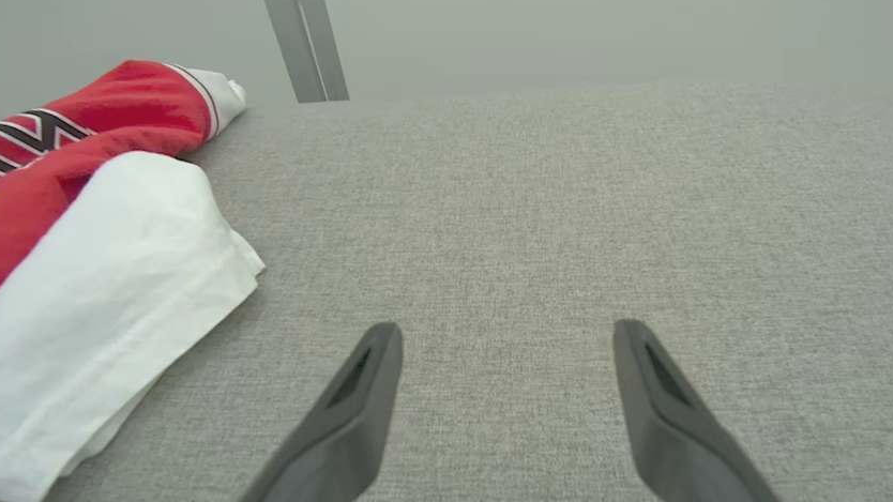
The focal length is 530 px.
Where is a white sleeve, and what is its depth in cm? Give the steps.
Position in the image: (137, 271)
Endpoints: (3, 283), (133, 406)
Size in pixels = sqrt((133 - 3)^2 + (406 - 283)^2) = 179 px
Physical size: about 5.9 cm
Depth = focal length * physical size / size in pixels = 530 * 5.9 / 179 = 17.5 cm
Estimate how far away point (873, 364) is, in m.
0.177
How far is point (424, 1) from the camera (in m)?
0.652
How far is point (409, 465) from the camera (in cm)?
16.2
